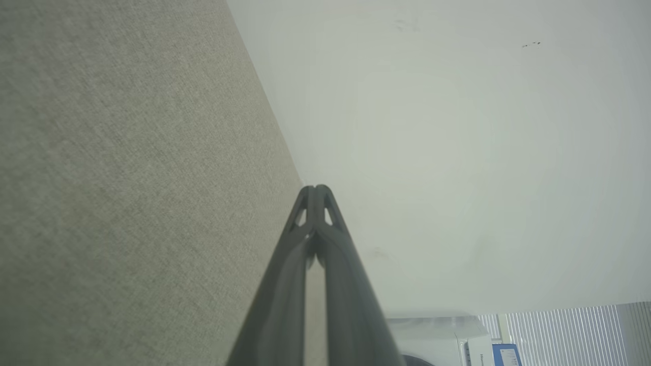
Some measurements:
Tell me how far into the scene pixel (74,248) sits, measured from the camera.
Roughly 12.0 centimeters from the viewpoint.
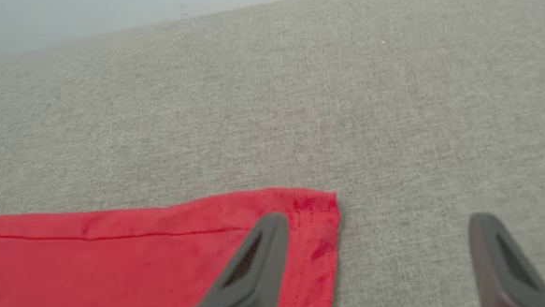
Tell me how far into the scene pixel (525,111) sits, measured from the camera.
Roughly 20.4 centimeters from the viewpoint.
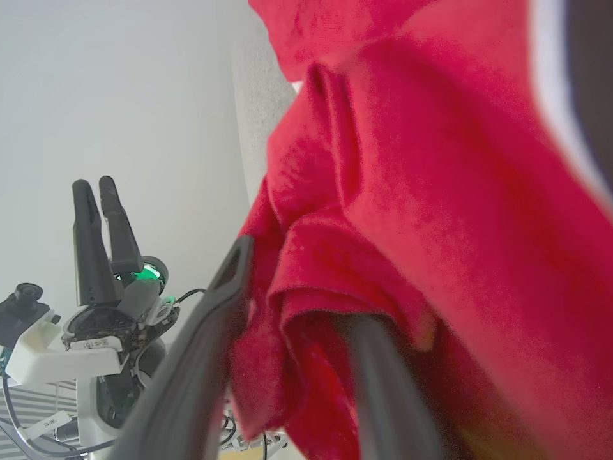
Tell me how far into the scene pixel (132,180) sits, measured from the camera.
Roughly 60.1 centimeters from the viewpoint.
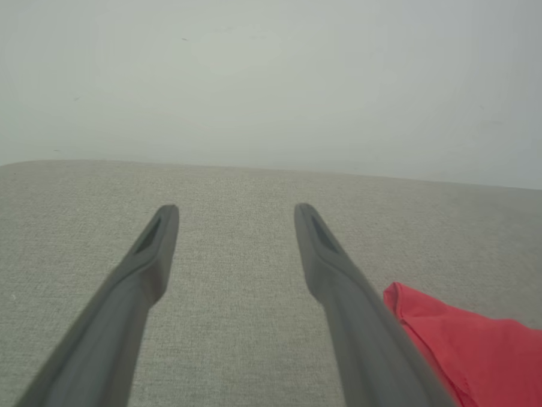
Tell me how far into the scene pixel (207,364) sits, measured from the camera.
Roughly 19.9 centimeters from the viewpoint.
